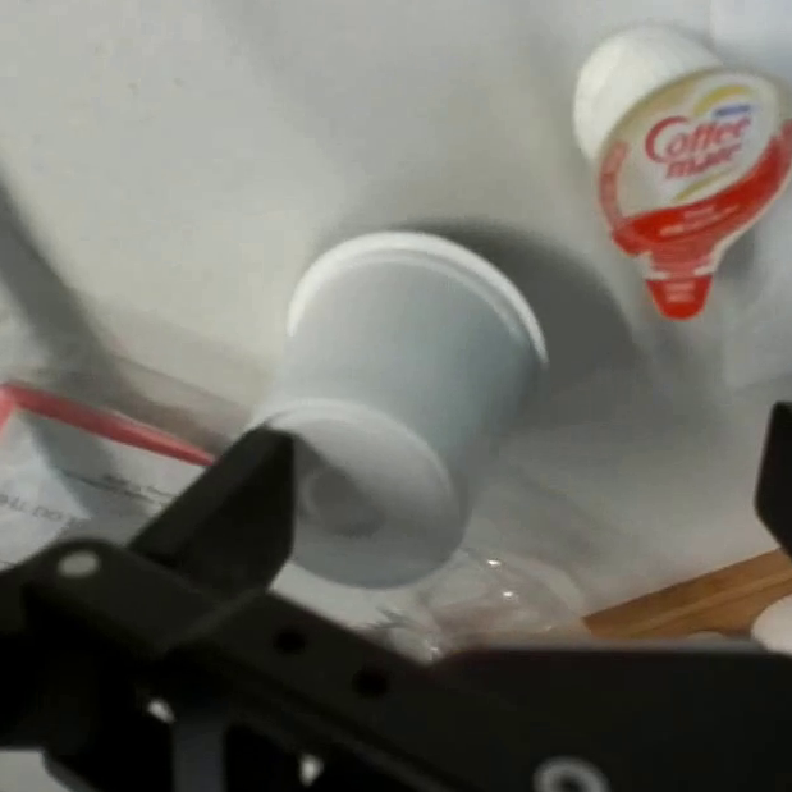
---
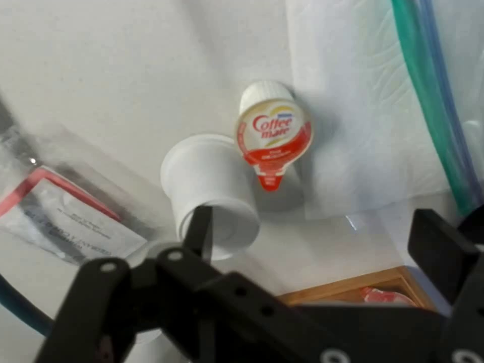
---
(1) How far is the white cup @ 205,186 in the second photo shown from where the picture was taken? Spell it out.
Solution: six inches
